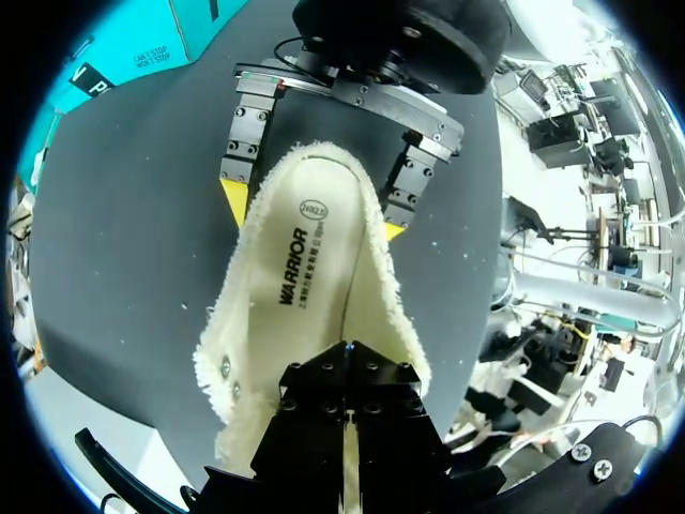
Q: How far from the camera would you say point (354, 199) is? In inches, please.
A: 5.3
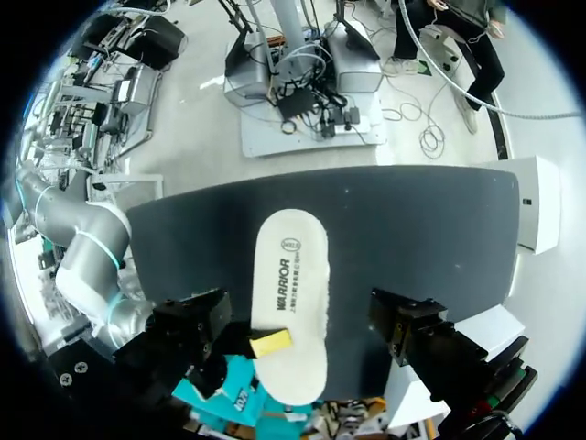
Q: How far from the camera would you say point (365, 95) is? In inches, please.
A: 33.3
